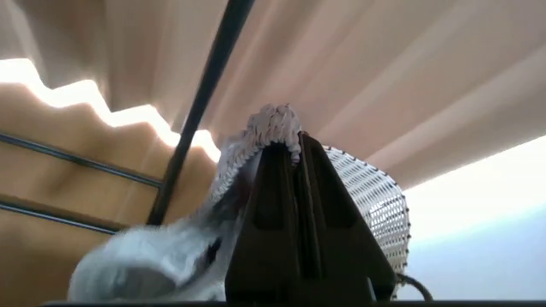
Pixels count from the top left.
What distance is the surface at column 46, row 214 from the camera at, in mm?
640 millimeters
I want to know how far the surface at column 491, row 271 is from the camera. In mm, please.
690 millimeters
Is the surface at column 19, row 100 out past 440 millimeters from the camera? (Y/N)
Y
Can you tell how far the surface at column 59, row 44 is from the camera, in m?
0.652 meters
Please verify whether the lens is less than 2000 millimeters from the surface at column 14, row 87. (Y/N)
Y
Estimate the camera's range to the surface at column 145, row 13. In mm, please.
565 millimeters
